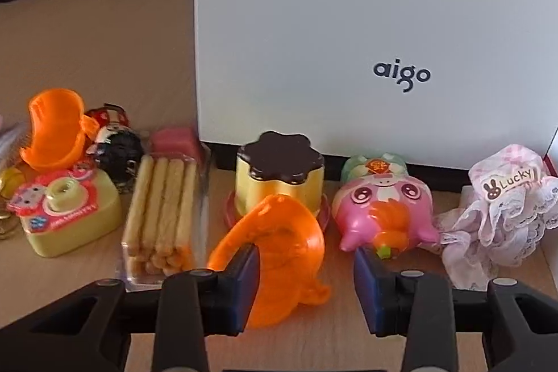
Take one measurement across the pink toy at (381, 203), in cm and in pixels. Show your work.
Physical size ≈ 5.0 cm
Opposite edges: (376, 173), (391, 254)
Size in pixels = sqrt((391 - 376)^2 + (254 - 173)^2) = 82 px
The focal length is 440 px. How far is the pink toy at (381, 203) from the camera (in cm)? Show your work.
Distance = focal length * physical size / size in pixels = 440 * 5.0 / 82 = 26.8 cm
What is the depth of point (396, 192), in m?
0.256
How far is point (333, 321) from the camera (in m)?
0.226
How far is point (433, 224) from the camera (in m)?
0.260
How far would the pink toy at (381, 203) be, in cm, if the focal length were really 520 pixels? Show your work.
Distance = focal length * physical size / size in pixels = 520 * 5.0 / 82 = 31.7 cm
